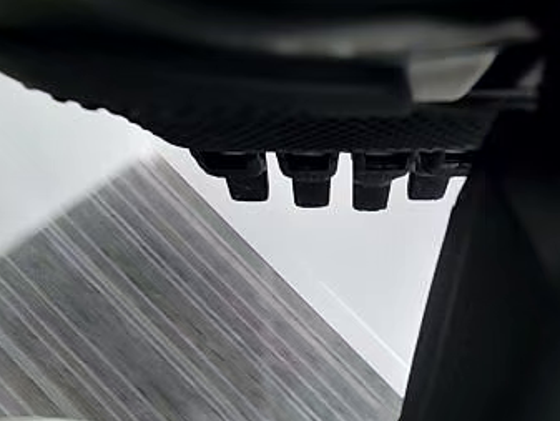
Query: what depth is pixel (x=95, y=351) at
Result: 60 centimeters
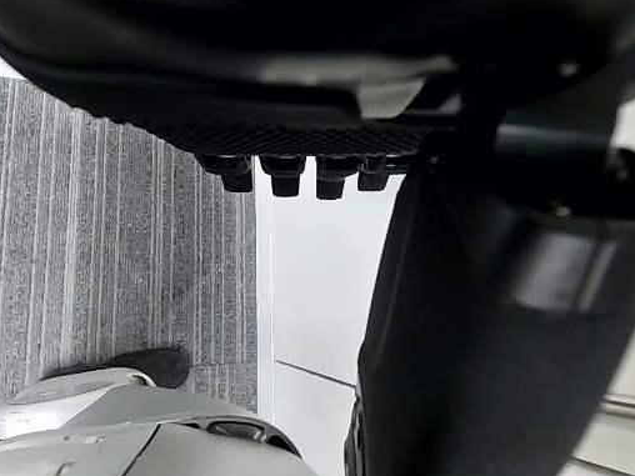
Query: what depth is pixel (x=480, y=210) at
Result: 5 centimeters
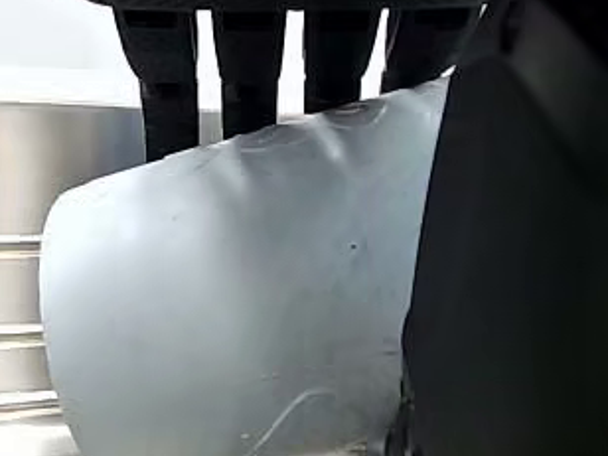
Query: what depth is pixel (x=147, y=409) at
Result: 9 centimeters
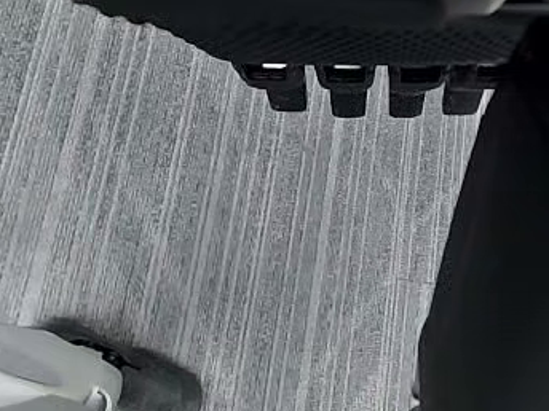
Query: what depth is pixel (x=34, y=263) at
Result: 61 centimeters
